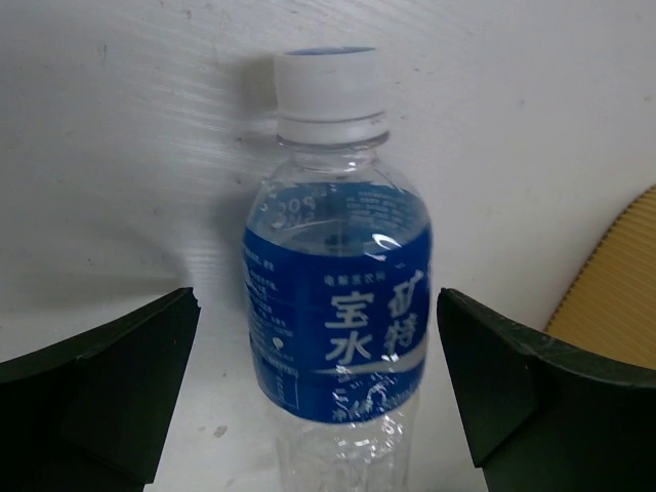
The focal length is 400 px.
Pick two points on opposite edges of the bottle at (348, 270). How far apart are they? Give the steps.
Physical span ~ 5.5 cm
Edges: (244, 270), (428, 270)
Span in the image = 428 - 244 = 184 px
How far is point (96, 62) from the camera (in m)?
0.11
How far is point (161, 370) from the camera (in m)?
0.12
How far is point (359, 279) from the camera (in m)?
0.11
